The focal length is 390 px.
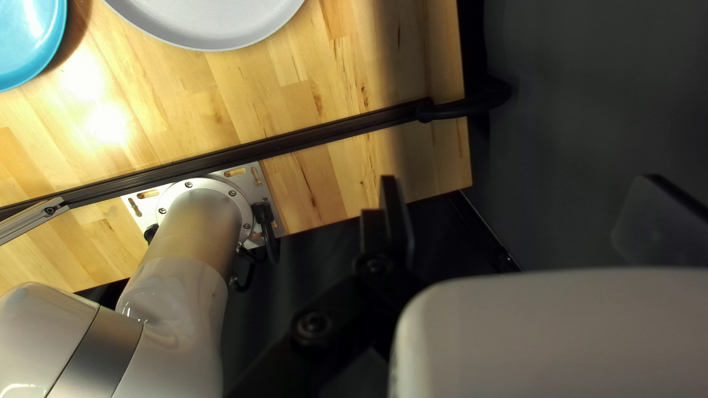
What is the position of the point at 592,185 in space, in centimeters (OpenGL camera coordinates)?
(27.2, 1.4, -43.9)

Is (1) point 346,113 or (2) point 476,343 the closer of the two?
(2) point 476,343

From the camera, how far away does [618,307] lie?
0.070 m

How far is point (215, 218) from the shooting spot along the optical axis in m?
0.453

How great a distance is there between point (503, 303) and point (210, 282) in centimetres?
35.1

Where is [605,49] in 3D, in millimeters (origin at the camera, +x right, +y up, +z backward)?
(240, 139, -368)

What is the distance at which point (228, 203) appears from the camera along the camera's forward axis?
0.496m

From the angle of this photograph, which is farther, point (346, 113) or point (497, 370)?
point (346, 113)

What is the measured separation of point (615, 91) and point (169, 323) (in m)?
0.449

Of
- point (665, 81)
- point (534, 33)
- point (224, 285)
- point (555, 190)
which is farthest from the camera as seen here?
point (555, 190)

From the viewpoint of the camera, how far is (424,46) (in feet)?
1.548

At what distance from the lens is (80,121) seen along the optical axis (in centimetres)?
46.5

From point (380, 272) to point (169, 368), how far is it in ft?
0.865

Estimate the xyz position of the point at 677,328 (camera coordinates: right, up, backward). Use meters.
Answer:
(0.055, -0.022, -0.066)

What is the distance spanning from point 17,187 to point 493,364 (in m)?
0.620

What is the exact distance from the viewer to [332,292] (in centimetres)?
10.3

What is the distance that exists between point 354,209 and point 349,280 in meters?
0.468

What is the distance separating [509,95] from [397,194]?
1.355 ft

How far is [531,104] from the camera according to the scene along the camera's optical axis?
1.669 ft

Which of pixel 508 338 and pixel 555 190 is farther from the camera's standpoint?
pixel 555 190

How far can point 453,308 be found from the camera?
0.072 metres

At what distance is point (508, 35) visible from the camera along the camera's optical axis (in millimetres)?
513

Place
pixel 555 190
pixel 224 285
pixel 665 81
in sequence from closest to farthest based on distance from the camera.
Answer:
pixel 665 81
pixel 224 285
pixel 555 190
